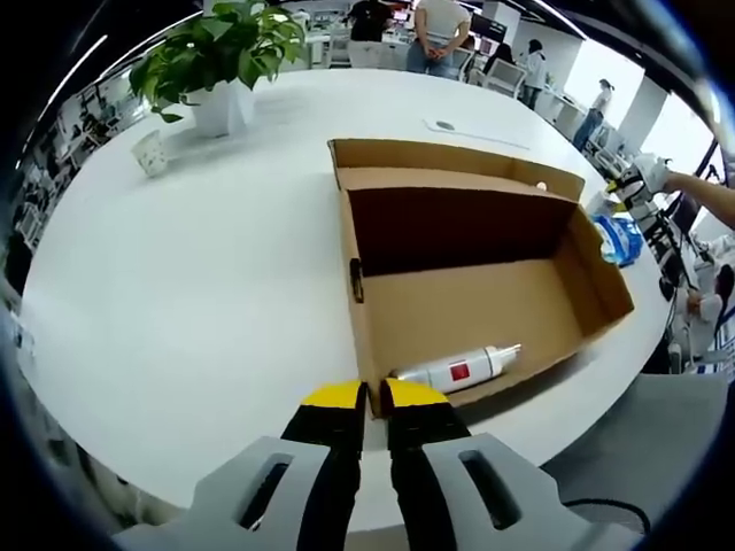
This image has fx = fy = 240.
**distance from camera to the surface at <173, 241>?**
0.237 m

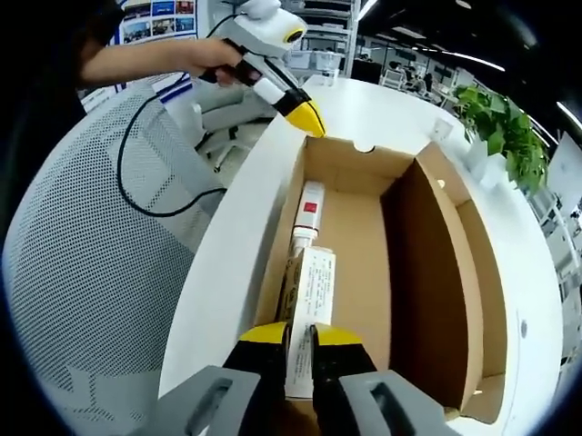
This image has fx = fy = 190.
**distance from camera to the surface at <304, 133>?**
0.402 m

